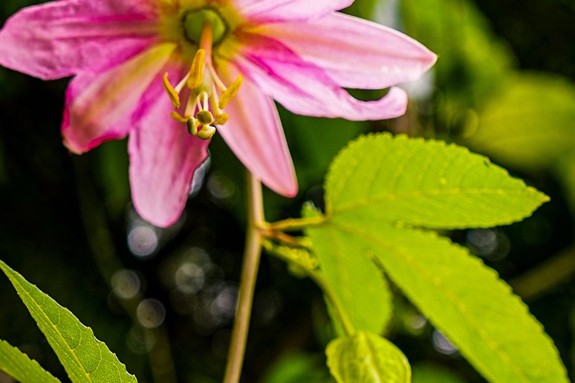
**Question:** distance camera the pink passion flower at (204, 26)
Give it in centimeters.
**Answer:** 35.8

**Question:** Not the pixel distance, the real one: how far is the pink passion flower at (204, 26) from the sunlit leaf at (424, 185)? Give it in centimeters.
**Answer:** 7.0

